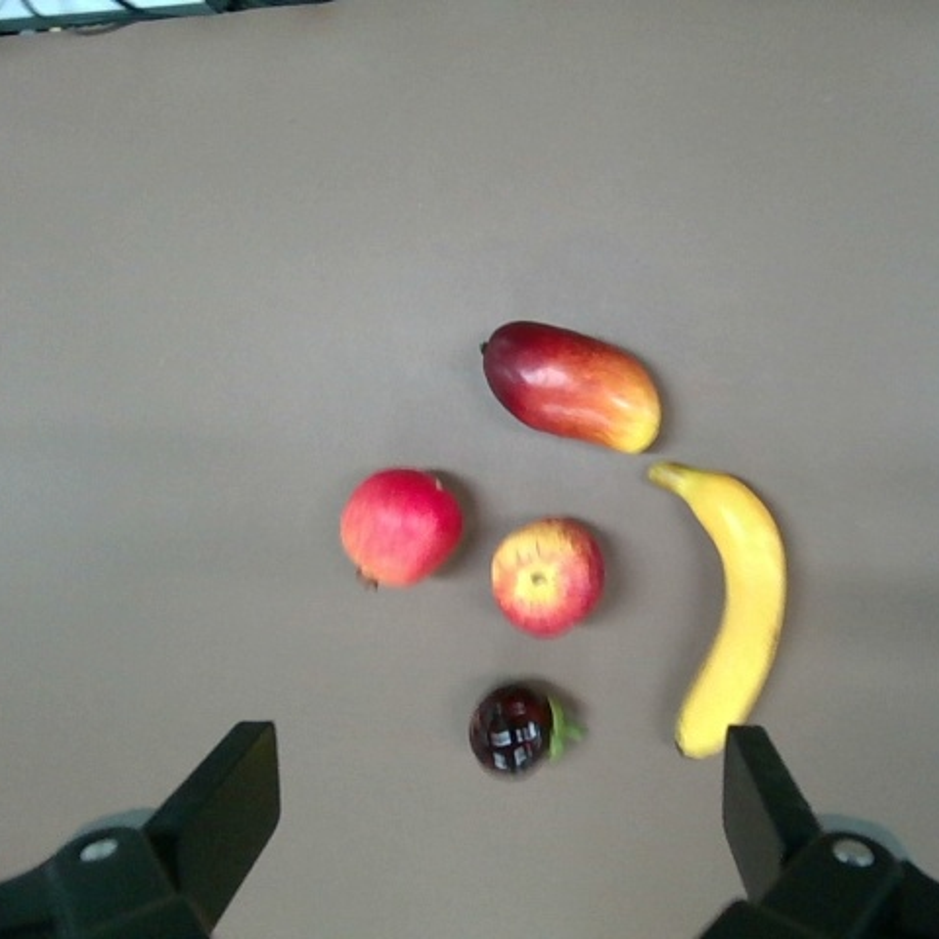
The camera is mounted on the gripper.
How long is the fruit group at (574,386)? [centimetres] Somewhere around 11.4 cm.
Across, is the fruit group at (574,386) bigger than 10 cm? No
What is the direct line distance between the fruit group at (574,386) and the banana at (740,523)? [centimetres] Around 13.1 cm.
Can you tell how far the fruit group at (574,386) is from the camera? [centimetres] Maybe 46.2 cm.
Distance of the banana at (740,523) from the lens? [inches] Somewhere near 18.1 in.
